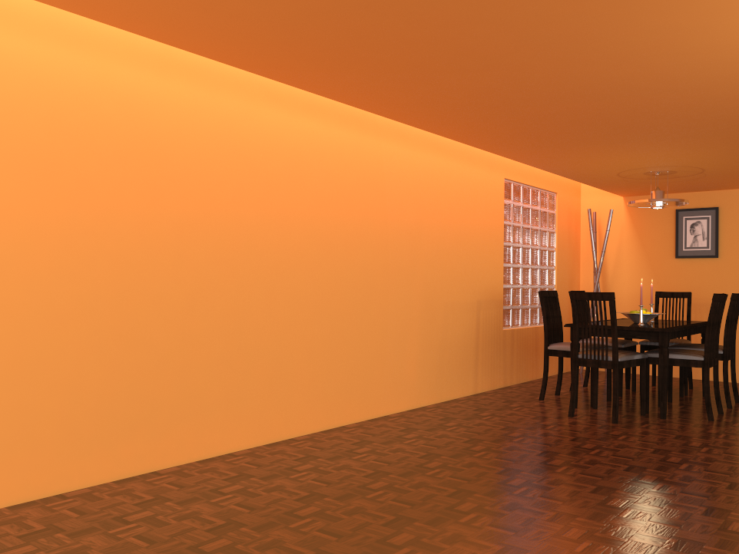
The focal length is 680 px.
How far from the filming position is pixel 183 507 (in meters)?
2.51

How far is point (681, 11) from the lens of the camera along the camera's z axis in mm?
2170

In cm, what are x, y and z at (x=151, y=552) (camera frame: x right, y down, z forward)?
(-67, 85, 209)

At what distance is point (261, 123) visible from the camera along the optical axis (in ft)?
11.4

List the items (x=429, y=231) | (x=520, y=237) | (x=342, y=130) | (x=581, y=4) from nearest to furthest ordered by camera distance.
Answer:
(x=581, y=4) → (x=342, y=130) → (x=429, y=231) → (x=520, y=237)

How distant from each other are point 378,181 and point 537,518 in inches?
94.0

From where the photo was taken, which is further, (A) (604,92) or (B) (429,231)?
(B) (429,231)

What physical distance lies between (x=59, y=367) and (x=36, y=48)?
122 cm

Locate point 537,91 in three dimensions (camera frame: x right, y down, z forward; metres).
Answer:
(0.76, -0.84, 3.08)

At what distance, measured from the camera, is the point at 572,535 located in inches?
89.4

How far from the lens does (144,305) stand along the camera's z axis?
295cm

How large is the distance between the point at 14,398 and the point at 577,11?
2387mm

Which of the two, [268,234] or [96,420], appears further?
[268,234]

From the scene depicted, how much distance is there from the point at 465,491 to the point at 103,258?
1749mm

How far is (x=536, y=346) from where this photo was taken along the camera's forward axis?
6.07m

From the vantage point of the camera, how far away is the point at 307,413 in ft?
12.3

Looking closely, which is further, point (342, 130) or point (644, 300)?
point (644, 300)

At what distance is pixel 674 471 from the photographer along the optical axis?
307 centimetres

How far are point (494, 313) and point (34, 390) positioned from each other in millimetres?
3657

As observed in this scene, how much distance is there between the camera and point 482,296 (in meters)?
5.29

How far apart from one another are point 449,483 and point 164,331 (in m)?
1.40

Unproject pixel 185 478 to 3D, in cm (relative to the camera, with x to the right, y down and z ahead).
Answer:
(-78, 85, 288)

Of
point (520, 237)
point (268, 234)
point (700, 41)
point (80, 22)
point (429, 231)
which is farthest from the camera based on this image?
point (520, 237)
